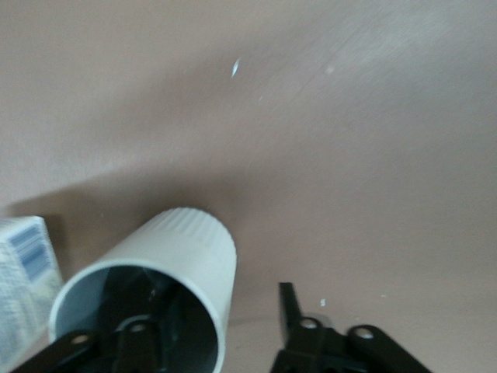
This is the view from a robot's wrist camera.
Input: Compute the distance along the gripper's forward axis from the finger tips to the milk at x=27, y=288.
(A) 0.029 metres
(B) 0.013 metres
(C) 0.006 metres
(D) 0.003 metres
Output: A
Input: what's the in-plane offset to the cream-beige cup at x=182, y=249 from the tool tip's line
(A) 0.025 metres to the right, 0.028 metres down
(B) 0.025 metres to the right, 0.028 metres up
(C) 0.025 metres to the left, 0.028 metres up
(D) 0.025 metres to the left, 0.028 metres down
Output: C
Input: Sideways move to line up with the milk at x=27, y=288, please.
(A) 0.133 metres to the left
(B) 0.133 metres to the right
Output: A
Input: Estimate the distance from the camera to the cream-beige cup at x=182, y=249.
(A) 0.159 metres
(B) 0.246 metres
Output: A
